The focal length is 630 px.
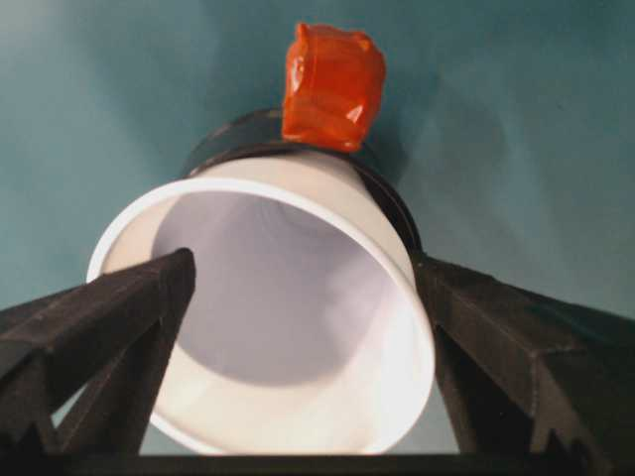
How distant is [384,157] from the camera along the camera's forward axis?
216 mm

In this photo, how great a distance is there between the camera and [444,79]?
20.3 cm

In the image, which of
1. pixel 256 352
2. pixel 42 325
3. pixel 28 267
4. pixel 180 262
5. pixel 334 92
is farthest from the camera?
pixel 28 267

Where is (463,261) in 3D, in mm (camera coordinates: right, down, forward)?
(49, -2, 229)

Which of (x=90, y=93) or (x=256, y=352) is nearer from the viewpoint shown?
(x=256, y=352)

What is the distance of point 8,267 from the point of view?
249 millimetres

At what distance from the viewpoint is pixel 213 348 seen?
0.17 metres

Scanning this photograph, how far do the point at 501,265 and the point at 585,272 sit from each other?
0.102ft

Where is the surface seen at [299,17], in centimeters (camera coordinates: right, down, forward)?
(-1.0, -8.0, 19.9)

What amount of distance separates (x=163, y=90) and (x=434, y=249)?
11.1 cm

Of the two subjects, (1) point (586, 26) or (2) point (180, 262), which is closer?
(2) point (180, 262)

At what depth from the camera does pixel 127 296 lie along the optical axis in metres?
0.09

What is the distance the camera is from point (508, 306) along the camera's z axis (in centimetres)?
8.7

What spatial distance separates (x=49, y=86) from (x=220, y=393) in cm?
13.0

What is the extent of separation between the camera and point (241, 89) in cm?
21.1

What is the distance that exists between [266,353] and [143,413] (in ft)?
0.24

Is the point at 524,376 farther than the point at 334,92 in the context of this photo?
No

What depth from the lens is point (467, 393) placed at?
0.10 m

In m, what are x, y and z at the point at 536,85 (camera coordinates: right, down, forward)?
(0.067, -0.059, 0.201)

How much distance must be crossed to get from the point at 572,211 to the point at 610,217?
0.044ft

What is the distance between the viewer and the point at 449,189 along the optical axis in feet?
0.72

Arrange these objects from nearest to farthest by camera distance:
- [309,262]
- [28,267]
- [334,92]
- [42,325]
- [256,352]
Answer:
[42,325], [334,92], [256,352], [309,262], [28,267]

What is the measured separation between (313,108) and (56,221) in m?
0.14
